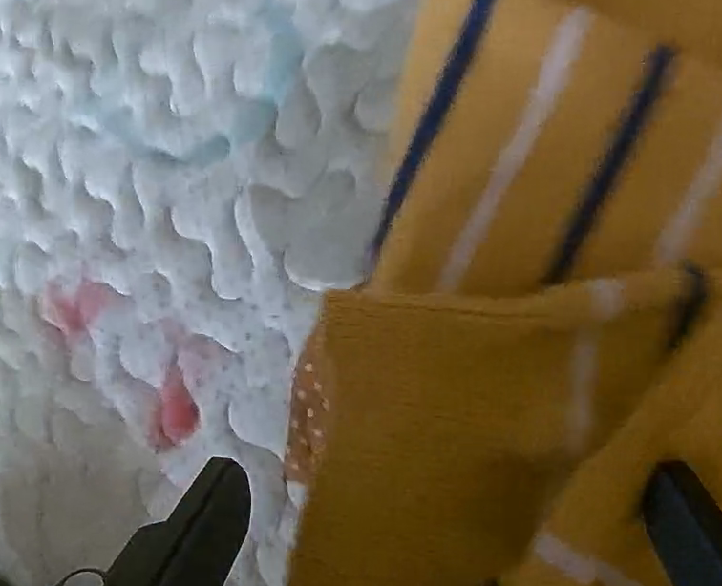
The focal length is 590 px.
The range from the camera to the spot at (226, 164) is 0.157 m.
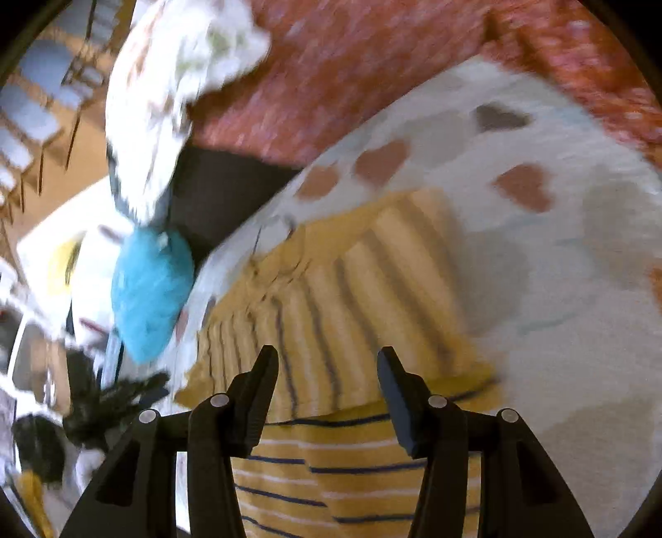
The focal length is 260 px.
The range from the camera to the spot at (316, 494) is 0.159 m.
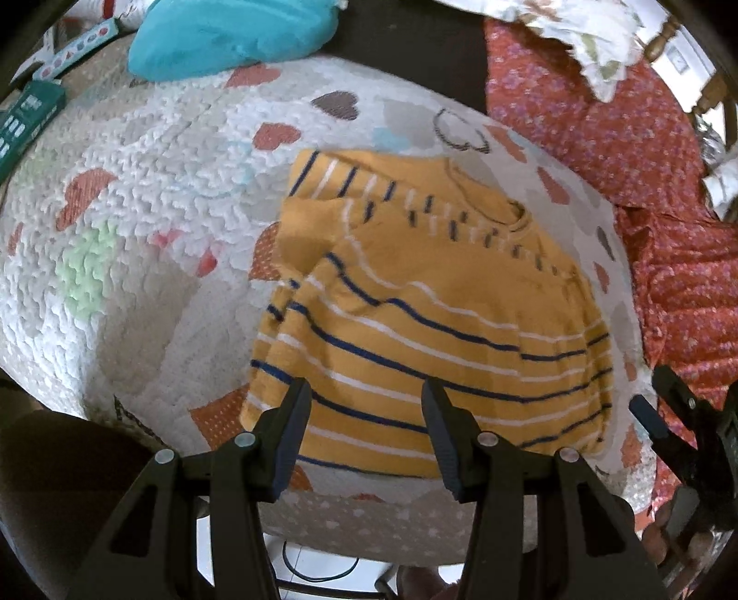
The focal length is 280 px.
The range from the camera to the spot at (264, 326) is 0.199 m.
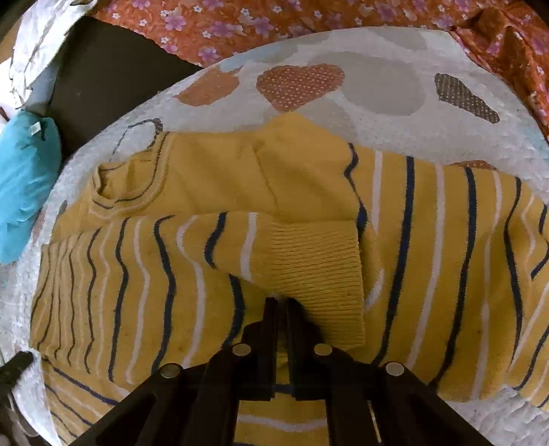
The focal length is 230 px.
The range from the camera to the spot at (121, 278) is 0.138 m.
